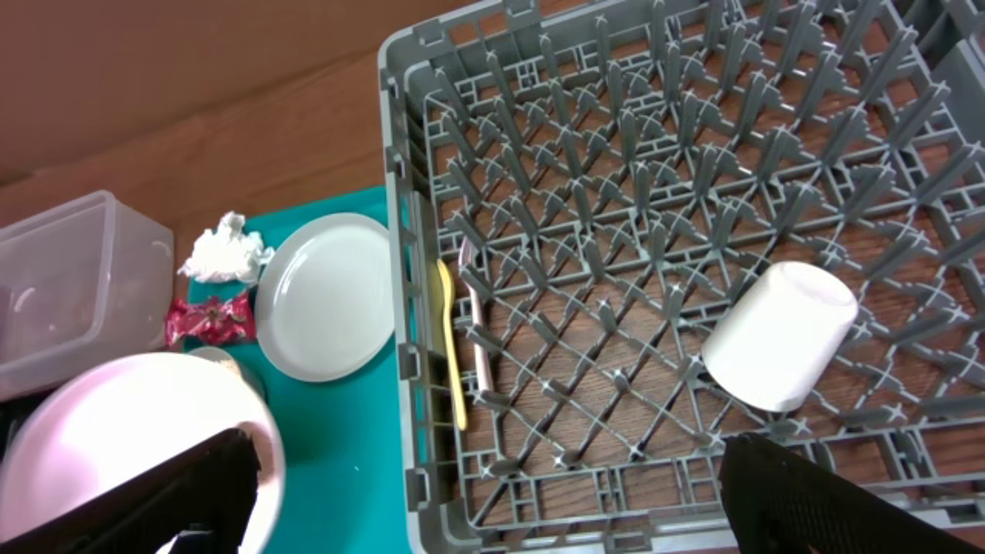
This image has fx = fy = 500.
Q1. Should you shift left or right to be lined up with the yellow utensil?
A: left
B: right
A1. A

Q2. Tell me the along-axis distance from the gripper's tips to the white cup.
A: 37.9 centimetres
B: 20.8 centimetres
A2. B

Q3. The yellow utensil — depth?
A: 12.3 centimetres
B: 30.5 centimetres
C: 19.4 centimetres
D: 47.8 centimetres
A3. D

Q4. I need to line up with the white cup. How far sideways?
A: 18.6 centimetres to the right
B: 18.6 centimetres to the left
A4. A

